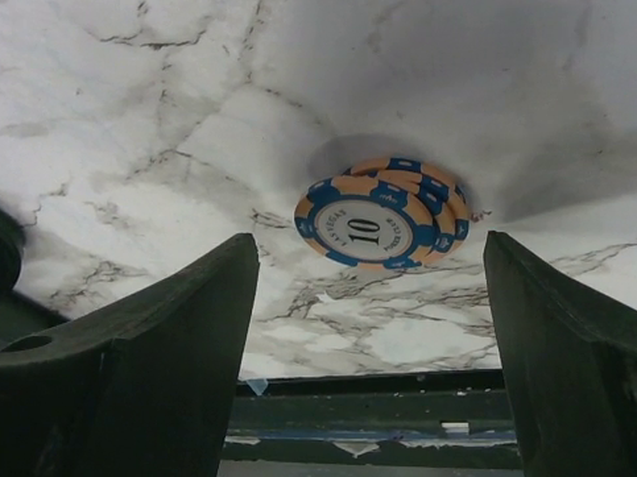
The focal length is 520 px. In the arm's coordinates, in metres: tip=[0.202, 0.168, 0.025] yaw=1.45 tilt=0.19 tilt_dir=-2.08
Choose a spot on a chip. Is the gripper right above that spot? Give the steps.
Chip: pixel (360, 220)
Going straight down, the gripper lands at: (371, 245)
Gap right in the picture ≈ -0.002 m
Gap up in the picture ≈ 0.011 m
Picture right, in the arm's axes = (cos(yaw), sin(yaw)) = (cos(1.45), sin(1.45)) = (0.121, 0.993)
Picture up, in the arm's axes = (-sin(yaw), cos(yaw)) = (-0.993, 0.121)
Move = gap right · picture right + gap up · picture up = -0.002 · (0.121, 0.993) + 0.011 · (-0.993, 0.121) = (-0.011, -0.001) m
Target = tip + move = (0.202, 0.168) + (-0.011, -0.001) = (0.191, 0.167) m
Length of the move = √((-0.011)² + (-0.001)²) = 0.011 m
Lined up (within 0.02 m)? 0.011 < 0.02, so yes
